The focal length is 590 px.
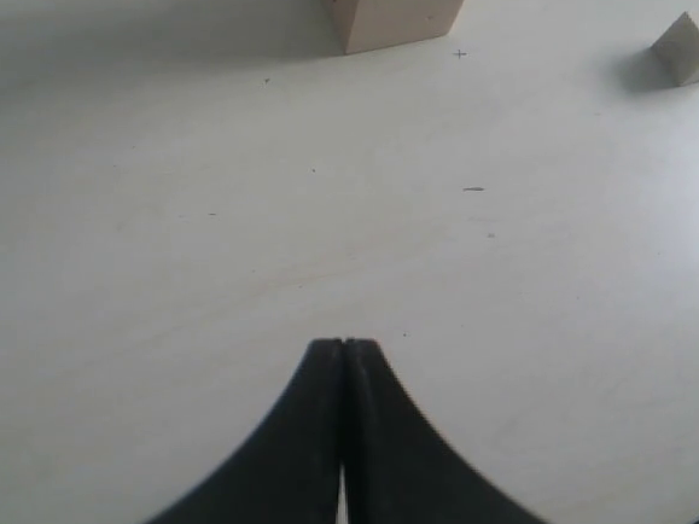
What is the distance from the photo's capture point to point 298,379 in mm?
98

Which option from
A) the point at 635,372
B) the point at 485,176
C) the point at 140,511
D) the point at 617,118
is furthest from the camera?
the point at 617,118

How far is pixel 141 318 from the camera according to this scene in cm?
31.6

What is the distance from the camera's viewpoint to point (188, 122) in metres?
0.36

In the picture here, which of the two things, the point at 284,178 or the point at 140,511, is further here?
the point at 284,178

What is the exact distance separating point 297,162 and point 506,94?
15.5cm

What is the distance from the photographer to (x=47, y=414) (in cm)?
29.5

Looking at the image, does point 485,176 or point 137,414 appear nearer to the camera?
point 137,414

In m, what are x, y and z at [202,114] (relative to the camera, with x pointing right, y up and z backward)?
(-0.091, 0.091, -0.362)

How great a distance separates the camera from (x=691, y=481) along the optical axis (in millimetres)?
334

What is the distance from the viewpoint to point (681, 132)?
0.41 m

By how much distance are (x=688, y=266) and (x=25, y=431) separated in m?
0.39

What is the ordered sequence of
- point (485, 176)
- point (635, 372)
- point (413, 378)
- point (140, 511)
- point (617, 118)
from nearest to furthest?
point (140, 511) → point (413, 378) → point (635, 372) → point (485, 176) → point (617, 118)

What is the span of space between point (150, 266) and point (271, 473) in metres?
0.27

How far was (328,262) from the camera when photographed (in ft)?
1.12

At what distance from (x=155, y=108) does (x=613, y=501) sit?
1.113 feet

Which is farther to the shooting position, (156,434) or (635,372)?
(635,372)

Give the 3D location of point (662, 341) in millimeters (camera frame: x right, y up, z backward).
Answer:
(184, -46, -359)

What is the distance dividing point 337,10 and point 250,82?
0.08 metres

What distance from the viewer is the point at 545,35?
16.76 inches

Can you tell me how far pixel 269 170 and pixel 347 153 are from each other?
50 millimetres

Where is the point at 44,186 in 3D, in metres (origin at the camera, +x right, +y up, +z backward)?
(-0.171, 0.042, -0.332)

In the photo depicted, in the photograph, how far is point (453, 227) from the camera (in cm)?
36.3
